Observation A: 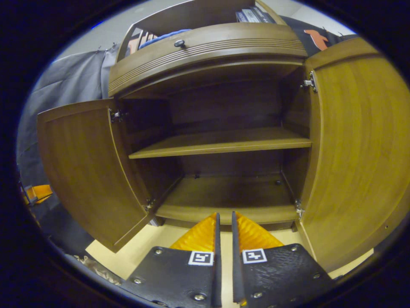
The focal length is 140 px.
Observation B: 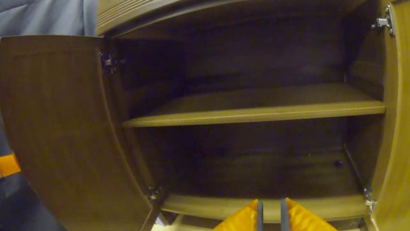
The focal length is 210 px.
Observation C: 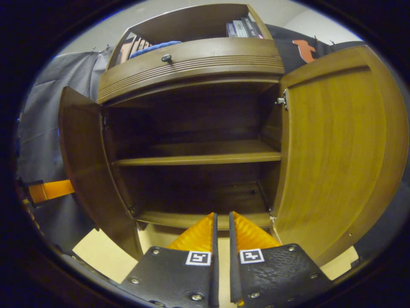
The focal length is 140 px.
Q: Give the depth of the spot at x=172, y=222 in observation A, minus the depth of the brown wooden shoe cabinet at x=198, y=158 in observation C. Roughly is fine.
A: 19 centimeters
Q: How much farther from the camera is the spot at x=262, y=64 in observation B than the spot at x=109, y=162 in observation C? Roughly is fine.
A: 17 centimeters
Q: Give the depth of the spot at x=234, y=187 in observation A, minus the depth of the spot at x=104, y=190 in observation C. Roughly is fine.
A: 25 centimeters
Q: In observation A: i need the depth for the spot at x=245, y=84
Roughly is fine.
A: 45 centimeters
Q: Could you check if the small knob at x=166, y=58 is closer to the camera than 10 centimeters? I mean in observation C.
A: Nope
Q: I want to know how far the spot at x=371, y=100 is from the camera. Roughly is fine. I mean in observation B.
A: 26 centimeters
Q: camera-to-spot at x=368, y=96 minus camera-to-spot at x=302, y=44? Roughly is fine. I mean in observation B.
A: -18 centimeters
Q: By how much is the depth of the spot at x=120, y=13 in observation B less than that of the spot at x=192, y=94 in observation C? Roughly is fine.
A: 8 centimeters
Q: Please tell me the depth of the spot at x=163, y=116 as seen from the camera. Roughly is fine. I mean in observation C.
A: 59 centimeters
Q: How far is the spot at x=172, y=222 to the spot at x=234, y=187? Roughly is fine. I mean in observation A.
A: 33 centimeters
